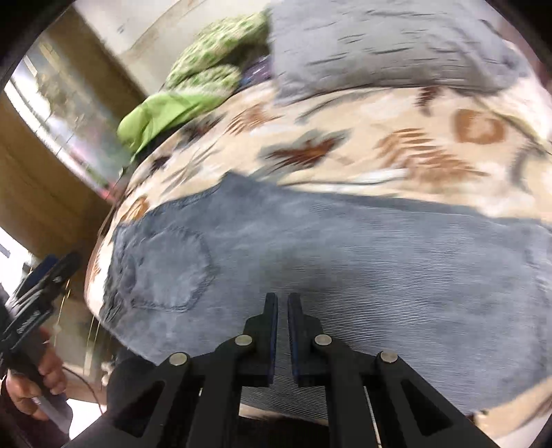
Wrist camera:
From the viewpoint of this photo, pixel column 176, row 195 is 13.8 in away.
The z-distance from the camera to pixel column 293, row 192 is 9.8 in.
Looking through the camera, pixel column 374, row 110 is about 11.6 in away.
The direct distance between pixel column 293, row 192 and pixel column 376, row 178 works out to 4.0 in.
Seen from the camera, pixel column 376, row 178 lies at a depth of 8.6 in.
